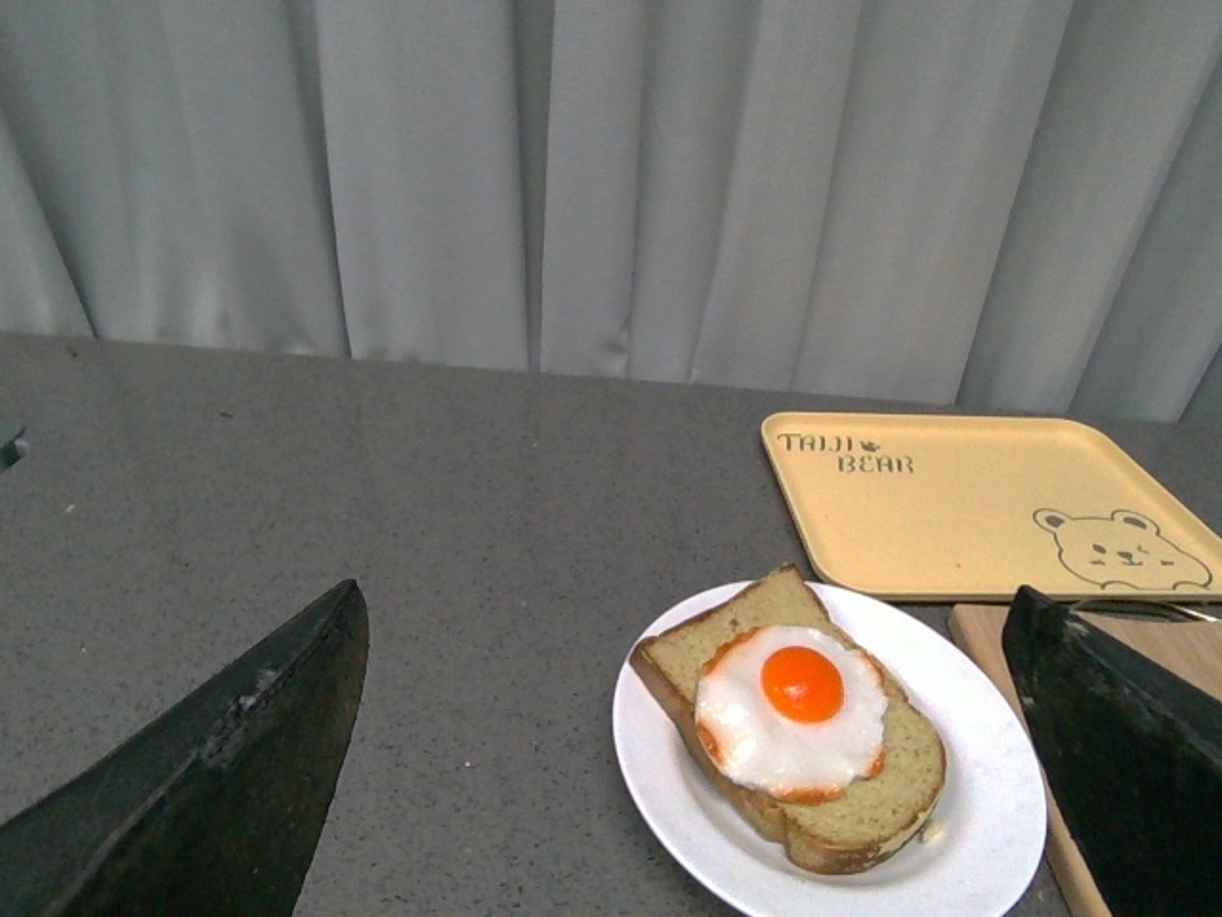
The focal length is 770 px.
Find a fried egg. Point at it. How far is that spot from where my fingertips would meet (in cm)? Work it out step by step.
Where the fingertips would meet: at (687, 608), depth ≈ 10.2 cm
Fried egg: at (793, 709), depth ≈ 33.7 cm
Forward = object depth - fingertip depth = 33.7 - 10.2 = 23.5 cm
Right of the fingertips ≈ 7.1 cm
Down from the fingertips ≈ 8.8 cm
Total distance = sqrt(forward^2 + right^2 + down^2) = sqrt(23.5^2 + 7.1^2 + 8.8^2) = 26.1 cm
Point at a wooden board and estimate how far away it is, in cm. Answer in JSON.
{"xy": [1184, 648], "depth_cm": 46.0}
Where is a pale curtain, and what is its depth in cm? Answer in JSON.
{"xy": [575, 172], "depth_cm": 61.9}
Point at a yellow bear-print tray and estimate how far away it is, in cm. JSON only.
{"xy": [955, 518], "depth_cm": 57.9}
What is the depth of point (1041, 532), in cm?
57.1
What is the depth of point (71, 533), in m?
0.505
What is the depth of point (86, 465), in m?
0.575
